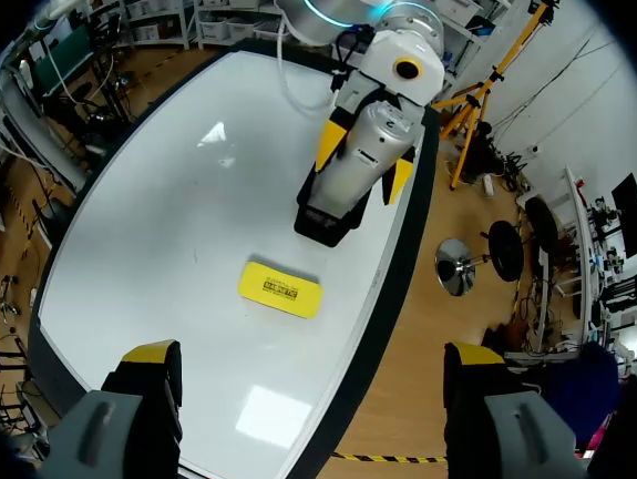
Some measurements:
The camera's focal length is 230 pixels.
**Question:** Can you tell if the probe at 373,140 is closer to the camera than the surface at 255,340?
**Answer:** yep

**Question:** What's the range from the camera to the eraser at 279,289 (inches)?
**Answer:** 11.8 in

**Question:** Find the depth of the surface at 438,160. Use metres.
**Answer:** 1.622 m

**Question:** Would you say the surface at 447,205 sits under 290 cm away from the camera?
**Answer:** yep

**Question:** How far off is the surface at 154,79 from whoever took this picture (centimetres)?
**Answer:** 138.8 cm

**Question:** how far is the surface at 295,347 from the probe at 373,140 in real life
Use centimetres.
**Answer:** 27.8 cm

